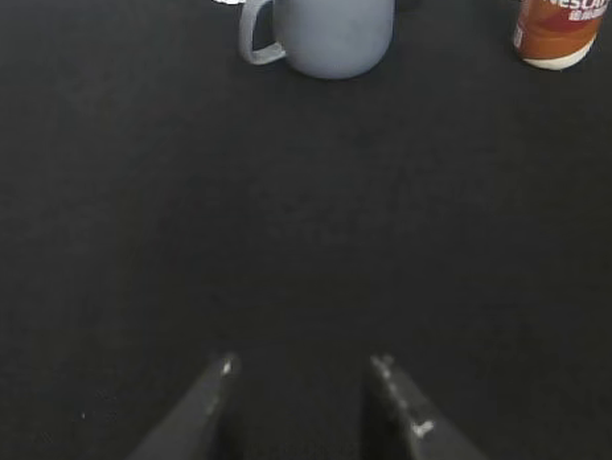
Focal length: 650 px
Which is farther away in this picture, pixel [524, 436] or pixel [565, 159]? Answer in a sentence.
That would be pixel [565, 159].
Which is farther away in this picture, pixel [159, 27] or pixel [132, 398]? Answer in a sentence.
That would be pixel [159, 27].
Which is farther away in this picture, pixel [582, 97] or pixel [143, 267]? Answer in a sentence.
That would be pixel [582, 97].
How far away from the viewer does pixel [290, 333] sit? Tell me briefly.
Looks like 13.2 inches.
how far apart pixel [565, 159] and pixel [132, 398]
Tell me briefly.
Best guess: 12.1 inches.
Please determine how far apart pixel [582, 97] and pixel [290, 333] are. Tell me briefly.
Straight line: 11.5 inches.
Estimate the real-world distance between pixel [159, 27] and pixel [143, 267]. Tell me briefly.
Around 10.1 inches.
